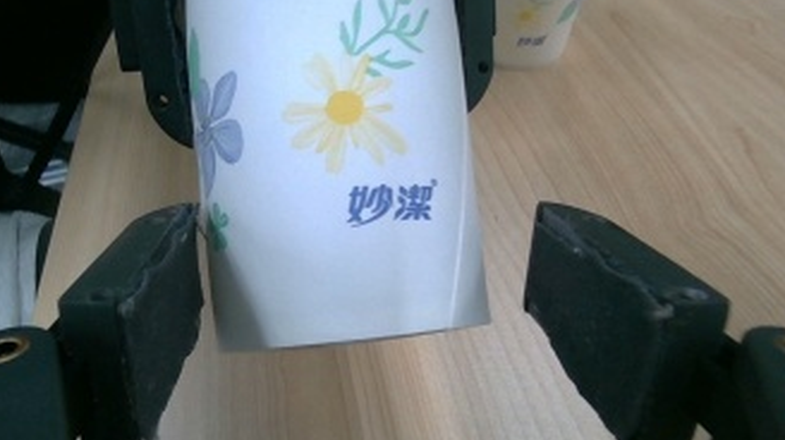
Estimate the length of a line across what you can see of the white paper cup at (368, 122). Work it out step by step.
Real span: about 5.1 cm
Edge pixels: (195, 140), (464, 113)
Apparent span = sqrt((464 - 195)^2 + (140 - 113)^2) = 270 px
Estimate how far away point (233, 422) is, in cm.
19.5
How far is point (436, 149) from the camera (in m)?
0.092
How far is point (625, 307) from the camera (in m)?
0.066
